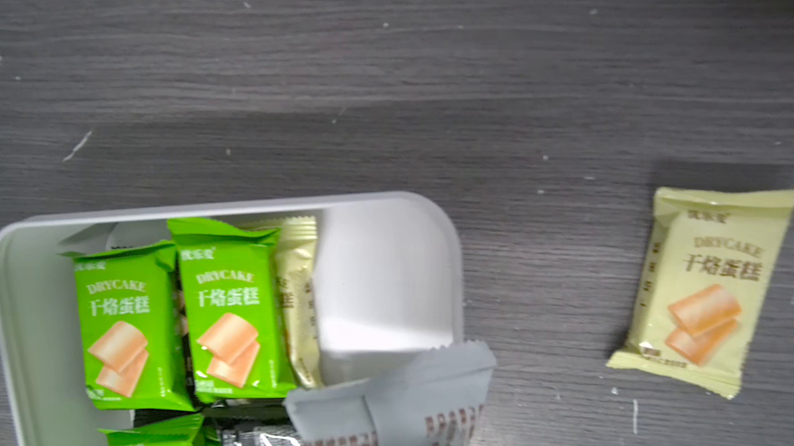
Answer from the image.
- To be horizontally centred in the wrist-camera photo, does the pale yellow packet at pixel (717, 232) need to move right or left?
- left
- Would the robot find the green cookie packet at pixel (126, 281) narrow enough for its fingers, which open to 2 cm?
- nope
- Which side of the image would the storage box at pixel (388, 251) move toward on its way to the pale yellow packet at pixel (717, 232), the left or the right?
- right
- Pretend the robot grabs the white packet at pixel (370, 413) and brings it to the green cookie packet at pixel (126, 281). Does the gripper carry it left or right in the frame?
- left
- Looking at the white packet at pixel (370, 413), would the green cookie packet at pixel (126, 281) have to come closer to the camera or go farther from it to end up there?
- closer
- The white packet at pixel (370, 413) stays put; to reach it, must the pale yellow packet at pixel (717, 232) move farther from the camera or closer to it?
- closer
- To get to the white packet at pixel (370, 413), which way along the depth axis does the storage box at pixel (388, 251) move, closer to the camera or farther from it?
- closer
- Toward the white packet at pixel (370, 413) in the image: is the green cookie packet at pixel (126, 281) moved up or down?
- down
